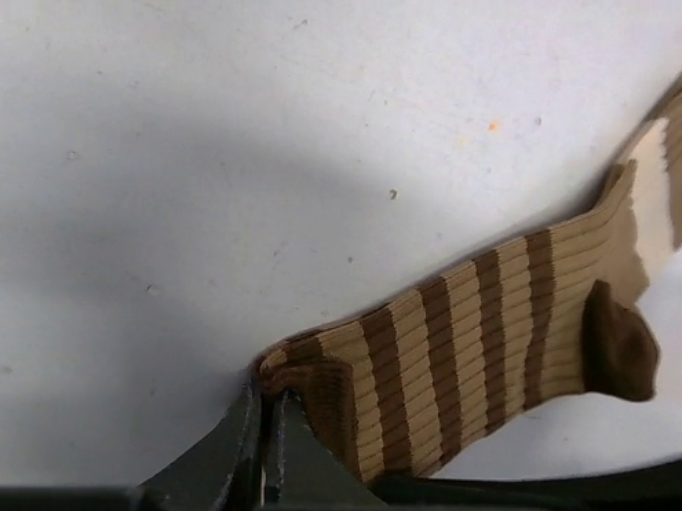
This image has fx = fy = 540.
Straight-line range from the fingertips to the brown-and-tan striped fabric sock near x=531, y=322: 110 millimeters.
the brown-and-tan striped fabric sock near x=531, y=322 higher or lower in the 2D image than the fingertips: Higher.
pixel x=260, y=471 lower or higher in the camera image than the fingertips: Lower.
